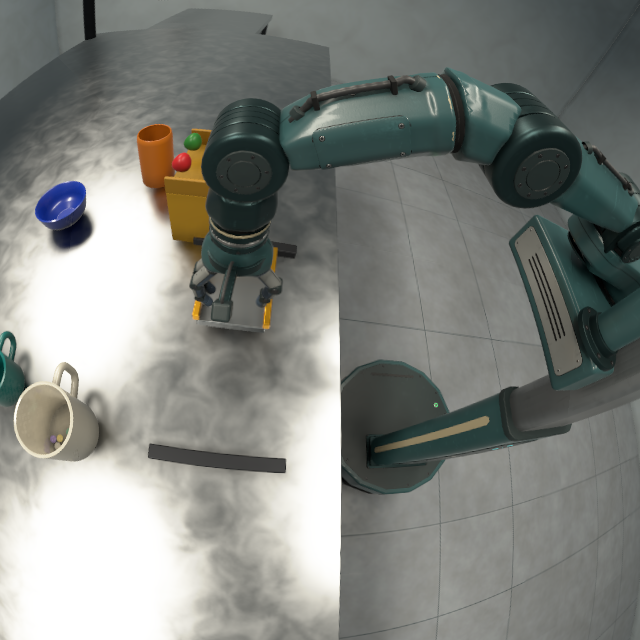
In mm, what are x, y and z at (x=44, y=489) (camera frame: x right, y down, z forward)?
(-375, 231, 283)

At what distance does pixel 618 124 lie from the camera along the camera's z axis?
203.6cm

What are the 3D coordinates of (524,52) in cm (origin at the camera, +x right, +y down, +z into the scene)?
(237.4, -310.5, 229.1)

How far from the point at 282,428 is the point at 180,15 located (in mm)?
3084

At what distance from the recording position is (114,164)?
1.831 ft

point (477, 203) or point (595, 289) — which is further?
point (477, 203)

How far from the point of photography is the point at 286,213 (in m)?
0.603

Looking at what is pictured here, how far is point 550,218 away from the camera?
2.942 m

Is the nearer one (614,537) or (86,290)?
(86,290)

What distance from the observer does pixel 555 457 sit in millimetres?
1533

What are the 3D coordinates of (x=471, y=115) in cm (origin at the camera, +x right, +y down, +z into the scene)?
(10.0, -13.5, 16.7)

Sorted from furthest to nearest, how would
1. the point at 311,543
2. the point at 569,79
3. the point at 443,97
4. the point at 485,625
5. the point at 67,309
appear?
the point at 569,79 → the point at 485,625 → the point at 67,309 → the point at 311,543 → the point at 443,97

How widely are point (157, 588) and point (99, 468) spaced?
176 mm

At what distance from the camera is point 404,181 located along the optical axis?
229.6cm

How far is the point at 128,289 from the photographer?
0.449 meters

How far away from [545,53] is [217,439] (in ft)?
15.398

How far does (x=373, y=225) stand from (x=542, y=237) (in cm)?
162.8

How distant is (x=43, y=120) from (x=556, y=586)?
3251 mm

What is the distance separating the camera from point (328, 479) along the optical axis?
405 mm

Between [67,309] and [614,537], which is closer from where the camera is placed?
[67,309]

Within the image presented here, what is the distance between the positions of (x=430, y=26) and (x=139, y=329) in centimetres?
392.0

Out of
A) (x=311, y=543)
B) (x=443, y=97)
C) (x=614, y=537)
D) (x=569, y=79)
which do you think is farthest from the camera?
(x=569, y=79)

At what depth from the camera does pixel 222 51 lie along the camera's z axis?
0.974m
